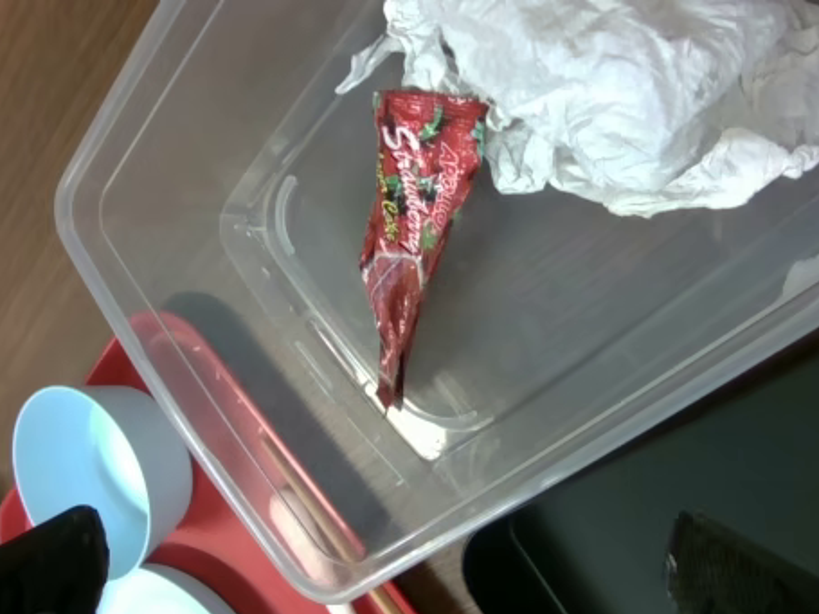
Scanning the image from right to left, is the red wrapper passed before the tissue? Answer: no
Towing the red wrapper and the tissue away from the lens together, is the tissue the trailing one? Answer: yes
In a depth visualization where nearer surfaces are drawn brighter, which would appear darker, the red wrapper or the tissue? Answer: the red wrapper
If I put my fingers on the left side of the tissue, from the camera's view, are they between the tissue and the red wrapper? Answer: yes
